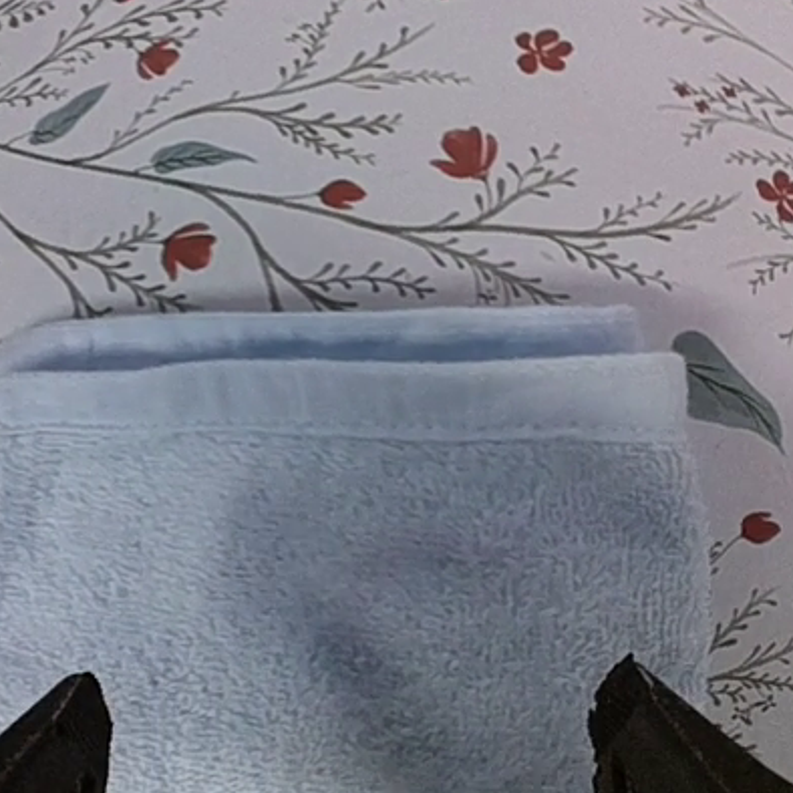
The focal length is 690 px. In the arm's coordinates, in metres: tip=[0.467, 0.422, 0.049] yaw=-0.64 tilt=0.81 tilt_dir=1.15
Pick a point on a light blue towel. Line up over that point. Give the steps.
Light blue towel: pixel (351, 554)
Spot straight below the gripper: (389, 684)
Error right in the image ≈ -0.006 m
Error up in the image ≈ 0.027 m
Image right, in the arm's axes = (cos(yaw), sin(yaw)) = (cos(-0.64), sin(-0.64)) = (0.802, -0.597)
Image up, in the arm's axes = (-sin(yaw), cos(yaw)) = (0.597, 0.802)
Move = error right × image right + error up × image up = -0.006 × (0.802, -0.597) + 0.027 × (0.597, 0.802) = (0.011, 0.025) m
Goal = tip + move = (0.467, 0.422) + (0.011, 0.025) = (0.478, 0.447) m
Length of the move = √(0.011² + 0.025²) = 0.027 m
Lined up before the move (within 0.02 m)? 0.027 ≥ 0.02, so no
